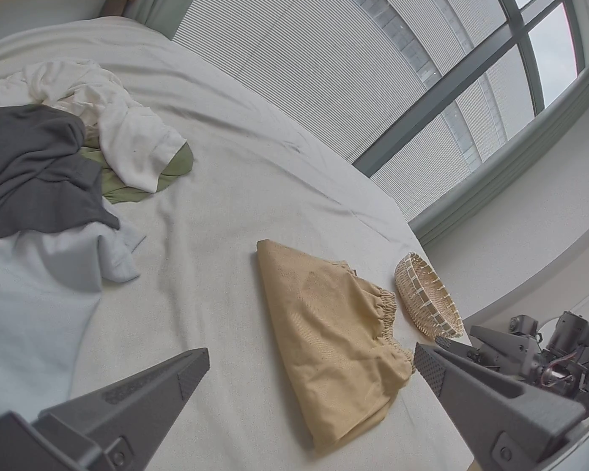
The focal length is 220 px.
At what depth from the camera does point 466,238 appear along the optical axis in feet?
5.333

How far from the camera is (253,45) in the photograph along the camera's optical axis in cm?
85.3

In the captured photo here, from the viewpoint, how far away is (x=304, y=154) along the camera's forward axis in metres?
0.734

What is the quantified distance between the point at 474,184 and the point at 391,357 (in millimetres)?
1773

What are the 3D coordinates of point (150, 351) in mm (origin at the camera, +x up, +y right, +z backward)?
(-98, -125, -154)

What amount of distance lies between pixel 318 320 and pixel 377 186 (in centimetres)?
141.1

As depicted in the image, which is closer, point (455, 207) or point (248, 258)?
point (248, 258)

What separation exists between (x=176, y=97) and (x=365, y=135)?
1.197 m

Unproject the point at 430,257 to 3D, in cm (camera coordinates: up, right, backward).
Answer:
(-20.2, 128.4, -183.9)

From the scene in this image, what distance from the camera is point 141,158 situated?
0.235 metres

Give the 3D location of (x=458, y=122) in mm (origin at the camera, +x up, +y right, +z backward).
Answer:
(761, 1078, -1134)

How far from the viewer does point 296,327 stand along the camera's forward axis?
0.224 meters

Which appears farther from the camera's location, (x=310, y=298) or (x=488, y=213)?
(x=488, y=213)

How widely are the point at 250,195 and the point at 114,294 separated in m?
0.265

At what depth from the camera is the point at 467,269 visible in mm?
1558

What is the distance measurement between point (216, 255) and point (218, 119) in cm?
36.9

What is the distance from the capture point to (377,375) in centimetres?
24.1

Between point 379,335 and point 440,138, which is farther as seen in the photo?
point 440,138

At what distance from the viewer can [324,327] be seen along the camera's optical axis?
9.38 inches

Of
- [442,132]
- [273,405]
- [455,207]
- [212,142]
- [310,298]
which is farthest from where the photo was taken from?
[455,207]

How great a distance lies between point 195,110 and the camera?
0.427 m

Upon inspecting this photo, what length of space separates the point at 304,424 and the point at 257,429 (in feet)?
0.190

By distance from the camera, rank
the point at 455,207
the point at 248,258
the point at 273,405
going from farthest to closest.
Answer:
the point at 455,207, the point at 248,258, the point at 273,405
